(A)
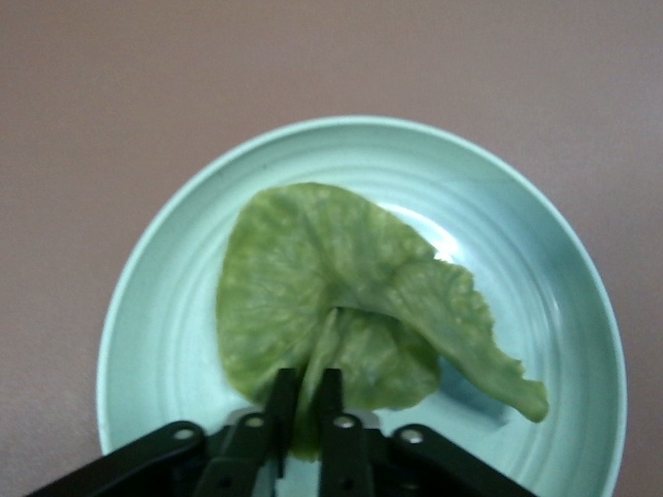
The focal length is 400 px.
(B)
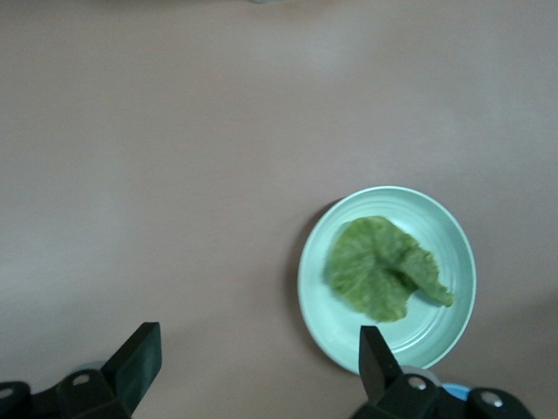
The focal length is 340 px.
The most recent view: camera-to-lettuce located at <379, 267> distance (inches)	14.2
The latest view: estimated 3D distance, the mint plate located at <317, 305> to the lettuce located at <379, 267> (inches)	3.1
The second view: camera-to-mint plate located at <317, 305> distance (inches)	13.7
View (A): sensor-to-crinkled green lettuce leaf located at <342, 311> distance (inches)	6.5
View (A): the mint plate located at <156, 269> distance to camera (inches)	6.2
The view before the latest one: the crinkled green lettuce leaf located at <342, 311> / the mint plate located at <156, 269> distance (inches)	3.0
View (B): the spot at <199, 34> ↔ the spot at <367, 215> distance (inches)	10.4
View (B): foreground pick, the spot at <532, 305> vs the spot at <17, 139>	spot at <17, 139>
